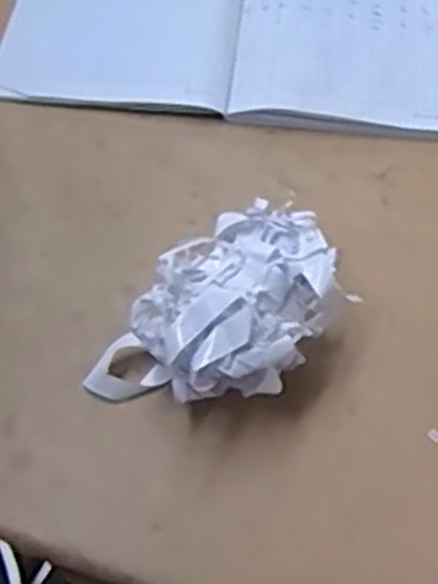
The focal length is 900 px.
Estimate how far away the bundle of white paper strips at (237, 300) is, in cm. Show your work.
Endpoints: (289, 205), (115, 402)
Real size ≈ 14.9 cm
Apparent size = √((289 - 115)² + (402 - 205)²) = 263 px
Depth = focal length × real size / apparent size = 900 × 14.9 / 263 = 51.0 cm
